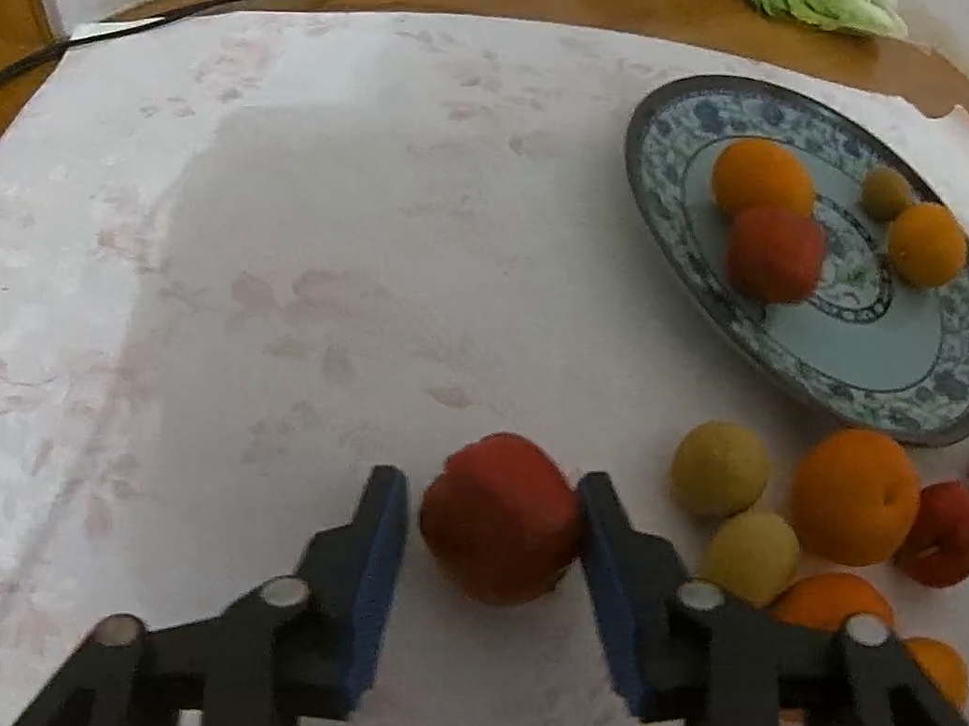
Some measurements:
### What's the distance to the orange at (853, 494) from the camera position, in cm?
10.9 cm

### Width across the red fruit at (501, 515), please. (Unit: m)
0.029 m

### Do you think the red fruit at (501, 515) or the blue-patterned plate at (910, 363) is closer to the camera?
The red fruit

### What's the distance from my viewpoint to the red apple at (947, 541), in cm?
10.9 cm

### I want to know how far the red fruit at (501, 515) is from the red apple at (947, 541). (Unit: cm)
12.4 cm

